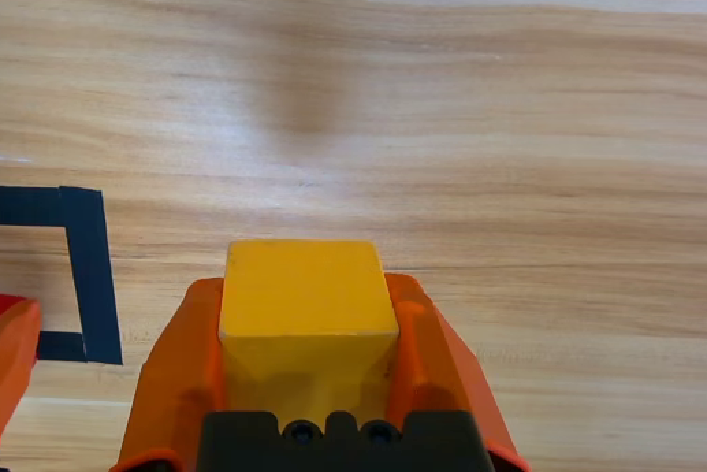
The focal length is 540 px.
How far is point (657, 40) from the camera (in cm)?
20.8
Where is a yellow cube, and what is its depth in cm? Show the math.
Location: (309, 329)
Endpoints: (220, 334), (397, 334)
Size in pixels = 397 - 220 = 177 px
Real size: about 3.8 cm
Distance from the camera = focal length * real size / size in pixels = 540 * 3.8 / 177 = 11.6 cm
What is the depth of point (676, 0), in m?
0.201
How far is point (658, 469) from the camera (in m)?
0.327
